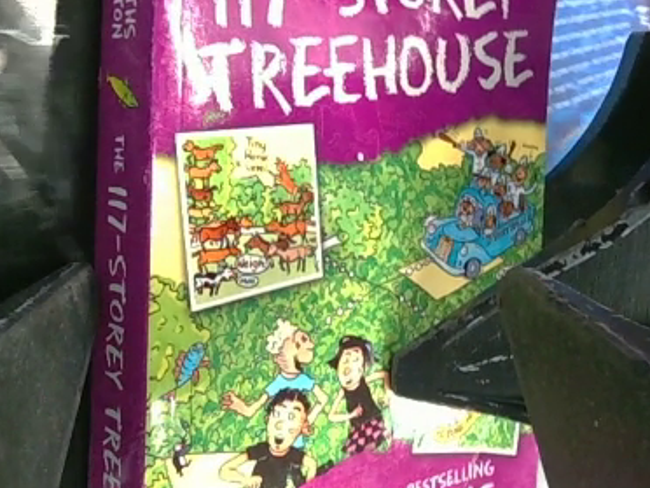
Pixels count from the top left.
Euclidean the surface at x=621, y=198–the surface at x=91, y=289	5 inches
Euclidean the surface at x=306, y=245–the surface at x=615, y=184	4 inches
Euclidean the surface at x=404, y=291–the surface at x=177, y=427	3 inches
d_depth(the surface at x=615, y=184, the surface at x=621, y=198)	2 inches
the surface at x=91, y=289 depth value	6 inches
